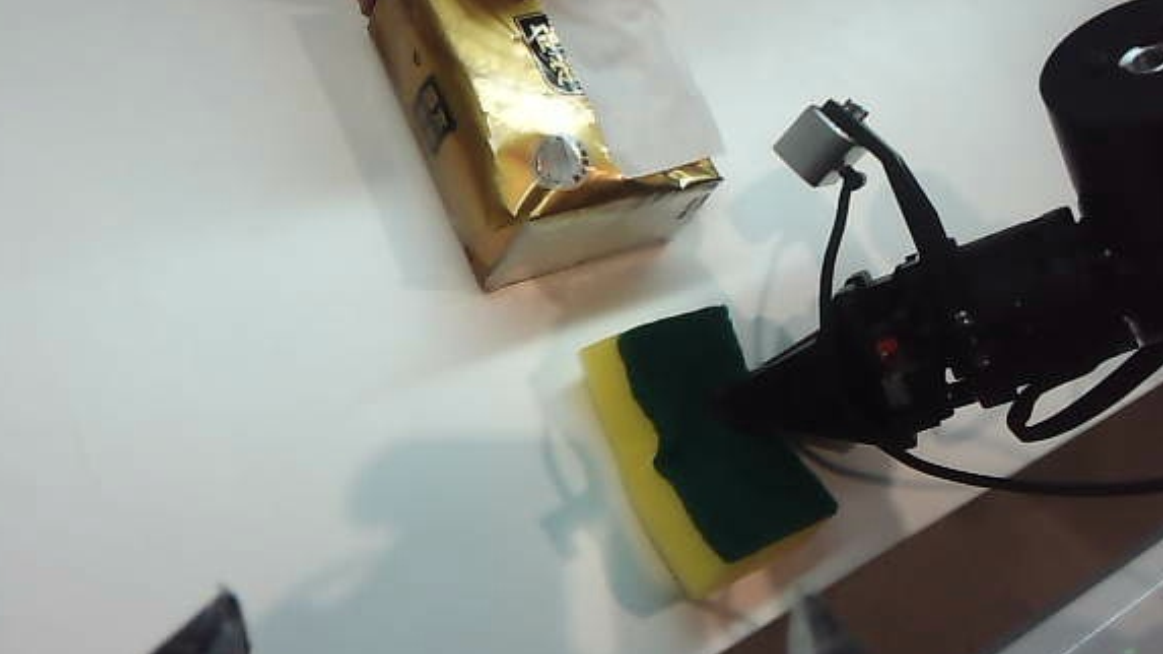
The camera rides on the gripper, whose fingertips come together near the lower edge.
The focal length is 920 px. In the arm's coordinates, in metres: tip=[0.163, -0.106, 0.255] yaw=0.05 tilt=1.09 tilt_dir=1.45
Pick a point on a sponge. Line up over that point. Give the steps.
Sponge: pixel (721, 496)
Where the gripper would land: below the image
Error right in the image ~ 0.127 m
Error up in the image ~ 0.092 m
Image right, in the arm's axes = (cos(yaw), sin(yaw)) = (cos(0.05), sin(0.05)) = (0.999, 0.050)
Image up, in the arm's axes = (-sin(yaw), cos(yaw)) = (-0.050, 0.999)
Move = error right * image right + error up * image up = 0.127 * (0.999, 0.050) + 0.092 * (-0.050, 0.999) = (0.122, 0.098) m
New position = tip + move = (0.163, -0.106) + (0.122, 0.098) = (0.285, -0.008) m
Distance to move = sqrt(0.122**2 + 0.098**2) = 0.156 m
Lined up to begin with (within 0.02 m)? 0.156 >= 0.02, so no
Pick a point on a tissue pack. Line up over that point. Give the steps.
Tissue pack: pixel (536, 195)
Where the gripper would land: below the image
Error right in the image ~ 0.038 m
Error up in the image ~ 0.184 m
Image right, in the arm's axes = (cos(yaw), sin(yaw)) = (cos(0.05), sin(0.05)) = (0.999, 0.050)
Image up, in the arm's axes = (-sin(yaw), cos(yaw)) = (-0.050, 0.999)
Move = error right * image right + error up * image up = 0.038 * (0.999, 0.050) + 0.184 * (-0.050, 0.999) = (0.029, 0.186) m
New position = tip + move = (0.163, -0.106) + (0.029, 0.186) = (0.192, 0.080) m
Distance to move = sqrt(0.029**2 + 0.186**2) = 0.188 m
Lined up to begin with (within 0.02 m)? 0.188 >= 0.02, so no
